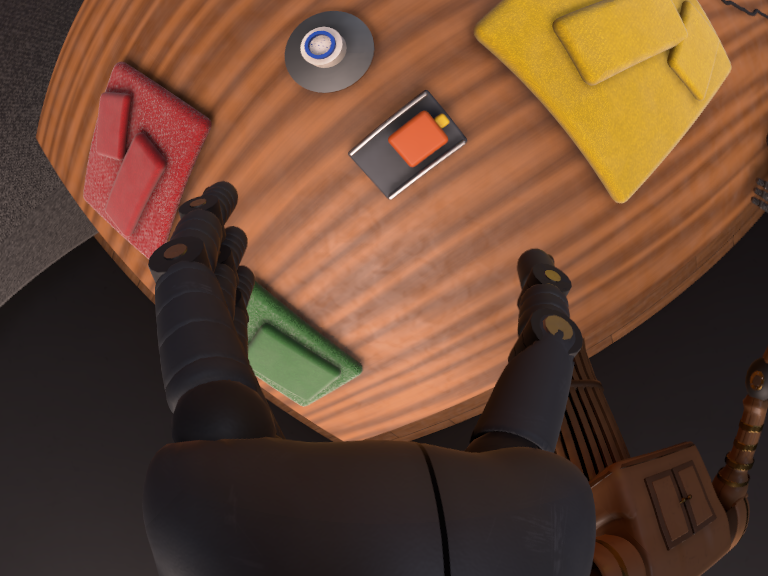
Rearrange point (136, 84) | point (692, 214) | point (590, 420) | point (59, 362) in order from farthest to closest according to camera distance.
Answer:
point (59, 362)
point (590, 420)
point (692, 214)
point (136, 84)

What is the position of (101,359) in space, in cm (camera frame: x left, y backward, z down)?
(156.9, -110.8, 39.7)

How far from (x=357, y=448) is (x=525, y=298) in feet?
0.316

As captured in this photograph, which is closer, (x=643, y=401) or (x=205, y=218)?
(x=205, y=218)

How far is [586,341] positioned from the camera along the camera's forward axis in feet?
4.805

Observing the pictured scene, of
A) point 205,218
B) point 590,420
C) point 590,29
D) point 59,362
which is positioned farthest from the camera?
point 59,362

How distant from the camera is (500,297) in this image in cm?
49.0

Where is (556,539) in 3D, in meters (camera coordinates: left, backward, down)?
(-0.024, -0.027, 0.035)

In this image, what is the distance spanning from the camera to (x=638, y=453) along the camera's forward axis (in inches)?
36.41

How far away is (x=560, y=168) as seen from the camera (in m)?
0.363

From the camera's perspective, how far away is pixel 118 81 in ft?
0.918

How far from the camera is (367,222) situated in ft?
1.438

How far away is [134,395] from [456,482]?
74.96 inches

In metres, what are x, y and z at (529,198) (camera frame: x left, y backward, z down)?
(-0.215, -0.394, -0.132)

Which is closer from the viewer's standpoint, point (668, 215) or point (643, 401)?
point (668, 215)

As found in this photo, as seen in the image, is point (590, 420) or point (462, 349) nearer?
point (462, 349)

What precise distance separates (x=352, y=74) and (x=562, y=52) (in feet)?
0.899

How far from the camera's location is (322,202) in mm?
426

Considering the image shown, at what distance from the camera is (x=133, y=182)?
36.0 centimetres

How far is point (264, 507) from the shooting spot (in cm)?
2.5

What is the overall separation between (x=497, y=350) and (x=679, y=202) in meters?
0.478

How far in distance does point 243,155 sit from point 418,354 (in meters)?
0.470

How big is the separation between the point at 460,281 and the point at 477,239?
7.8 centimetres
